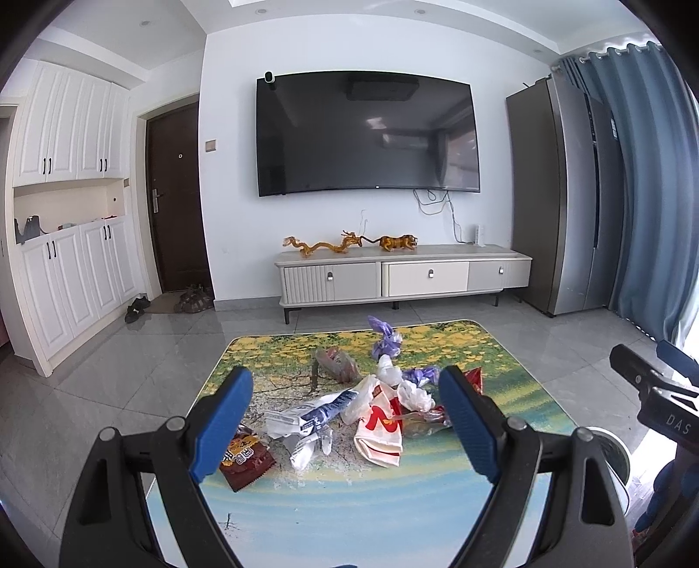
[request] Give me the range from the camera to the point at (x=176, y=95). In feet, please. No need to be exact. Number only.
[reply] 5
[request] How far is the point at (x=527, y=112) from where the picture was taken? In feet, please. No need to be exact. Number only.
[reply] 4
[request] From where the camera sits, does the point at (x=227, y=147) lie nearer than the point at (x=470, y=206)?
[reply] Yes
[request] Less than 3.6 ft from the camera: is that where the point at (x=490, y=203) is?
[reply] No
